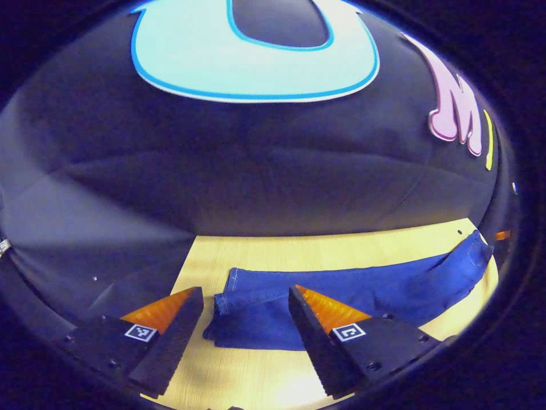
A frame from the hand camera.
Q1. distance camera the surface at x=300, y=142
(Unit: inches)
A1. 9 in

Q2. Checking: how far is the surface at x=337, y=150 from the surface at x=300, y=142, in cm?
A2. 5 cm

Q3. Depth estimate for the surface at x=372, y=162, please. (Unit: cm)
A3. 24 cm

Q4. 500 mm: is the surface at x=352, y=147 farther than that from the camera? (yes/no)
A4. no

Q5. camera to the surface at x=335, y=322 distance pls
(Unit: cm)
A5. 8 cm

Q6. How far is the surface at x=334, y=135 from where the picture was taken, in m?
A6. 0.21 m

